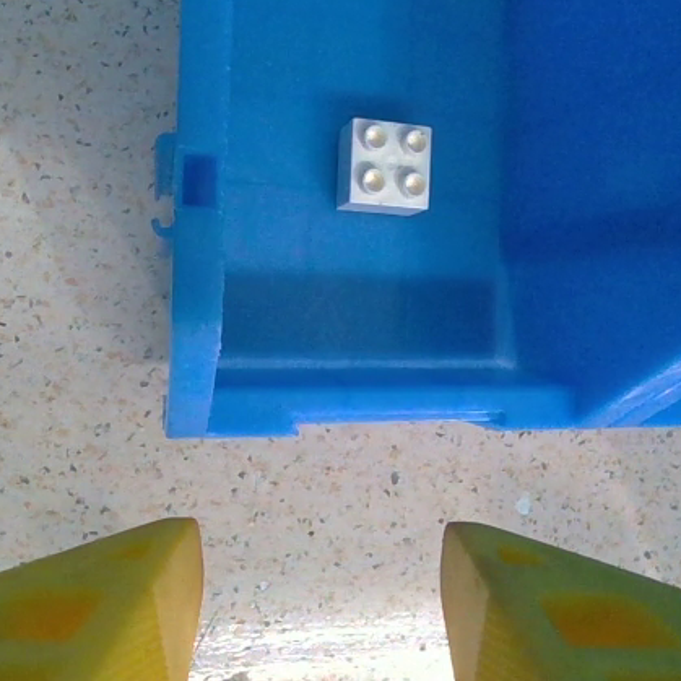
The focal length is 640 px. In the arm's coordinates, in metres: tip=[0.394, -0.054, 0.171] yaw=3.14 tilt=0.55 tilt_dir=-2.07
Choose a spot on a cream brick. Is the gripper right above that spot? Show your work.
Cream brick: pixel (386, 166)
Spot straight below the gripper: (229, 438)
Offset right in the image ≈ 0.063 m
Offset up in the image ≈ 0.093 m
Image right, in the arm's axes = (cos(yaw), sin(yaw)) = (cos(3.14), sin(3.14)) = (-1.000, 0.002)
Image up, in the arm's axes = (-sin(yaw), cos(yaw)) = (-0.002, -1.000)
Move = offset right × image right + offset up × image up = 0.063 × (-1.000, 0.002) + 0.093 × (-0.002, -1.000) = (-0.063, -0.093) m
Goal = tip + move = (0.394, -0.054) + (-0.063, -0.093) = (0.331, -0.147) m
Distance to move = √((-0.063)² + (-0.093)²) = 0.112 m
Lined up (within 0.02 m)? 0.112 ≥ 0.02, so no
